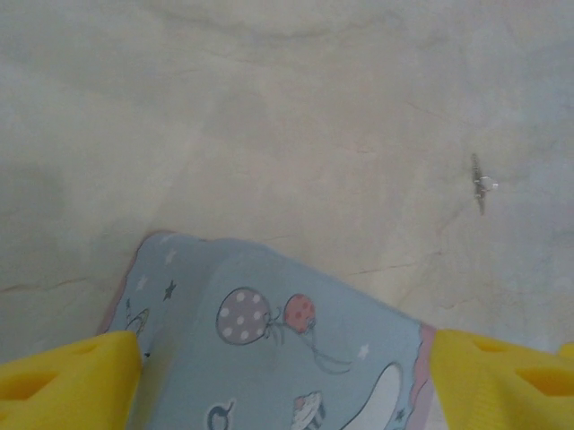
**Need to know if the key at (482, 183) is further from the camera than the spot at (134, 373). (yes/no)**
yes

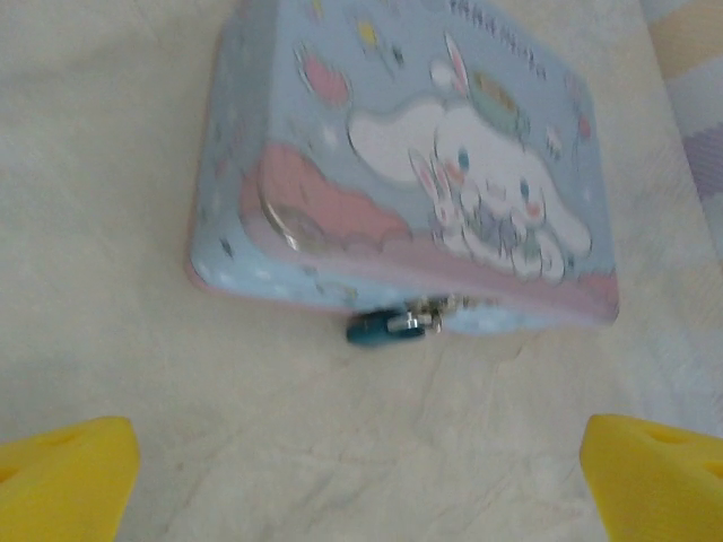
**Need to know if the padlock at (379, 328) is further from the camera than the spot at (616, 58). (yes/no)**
no

